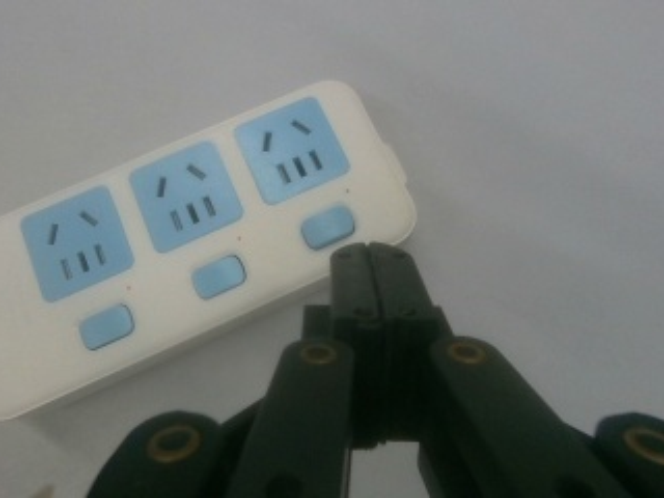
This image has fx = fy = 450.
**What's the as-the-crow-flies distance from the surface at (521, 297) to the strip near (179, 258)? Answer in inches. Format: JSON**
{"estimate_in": 5.3}

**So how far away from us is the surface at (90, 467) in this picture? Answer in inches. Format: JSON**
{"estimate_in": 6.8}

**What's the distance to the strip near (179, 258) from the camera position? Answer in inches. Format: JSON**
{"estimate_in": 6.2}

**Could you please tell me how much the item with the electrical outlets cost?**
I'm sorry, but its price can't be determined from the photo.

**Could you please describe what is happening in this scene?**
A white power strip with light blue outlet panels and matching switches lies on a plain, pale surface. A dark gripper with its jaws closed reaches in from the bottom of the view, close to the strip.

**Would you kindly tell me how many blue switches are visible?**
Three blue switches.

